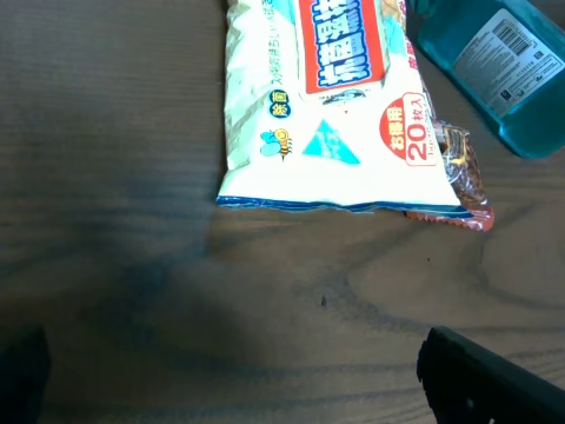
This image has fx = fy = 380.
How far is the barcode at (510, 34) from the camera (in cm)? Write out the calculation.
True size ≈ 2.4 cm
Edge pixels: (499, 24), (525, 49)
Apparent size = √((525 - 499)² + (49 - 24)²) = 36 px
Distance = focal length · true size / apparent size = 380 · 2.4 / 36 = 25.3 cm
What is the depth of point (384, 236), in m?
0.220
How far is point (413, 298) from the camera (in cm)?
20.9
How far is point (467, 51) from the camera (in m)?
0.275
